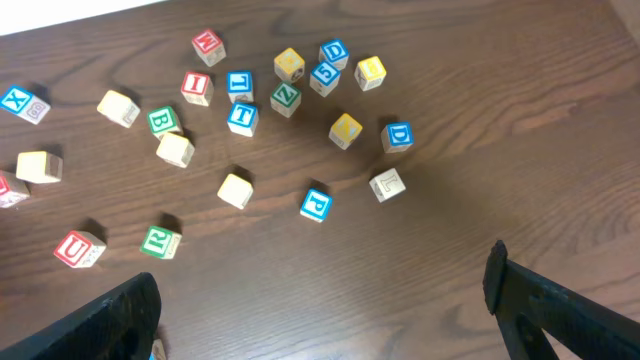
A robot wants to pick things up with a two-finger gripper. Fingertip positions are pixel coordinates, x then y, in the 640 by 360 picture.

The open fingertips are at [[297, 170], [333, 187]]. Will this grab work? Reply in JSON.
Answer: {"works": false, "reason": "misses"}

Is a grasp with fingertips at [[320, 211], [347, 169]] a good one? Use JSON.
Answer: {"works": false, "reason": "finger_hits_object"}

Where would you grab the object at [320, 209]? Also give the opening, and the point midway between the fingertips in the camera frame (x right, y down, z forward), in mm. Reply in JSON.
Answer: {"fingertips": [[296, 198], [333, 216]], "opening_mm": 52, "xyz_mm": [-2, 37, 411]}

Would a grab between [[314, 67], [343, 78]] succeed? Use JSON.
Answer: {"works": true}

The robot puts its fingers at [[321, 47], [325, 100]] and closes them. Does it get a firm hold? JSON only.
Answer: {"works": true}

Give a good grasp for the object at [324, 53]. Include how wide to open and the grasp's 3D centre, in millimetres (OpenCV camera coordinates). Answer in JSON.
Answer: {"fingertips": [[312, 66], [348, 76]], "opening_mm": 53, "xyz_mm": [19, -151, 459]}

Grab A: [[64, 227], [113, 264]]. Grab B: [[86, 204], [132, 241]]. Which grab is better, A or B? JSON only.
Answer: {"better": "A", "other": "misses"}

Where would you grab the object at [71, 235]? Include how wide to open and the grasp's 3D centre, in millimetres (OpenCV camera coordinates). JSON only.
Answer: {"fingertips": [[51, 270], [120, 231]], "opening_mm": 83, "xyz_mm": [-268, 84, 375]}

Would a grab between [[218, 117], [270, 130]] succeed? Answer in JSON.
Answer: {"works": true}

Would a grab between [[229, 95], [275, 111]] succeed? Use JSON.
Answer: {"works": false, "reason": "slips"}

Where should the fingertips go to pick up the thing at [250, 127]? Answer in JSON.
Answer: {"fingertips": [[225, 117], [264, 128]]}

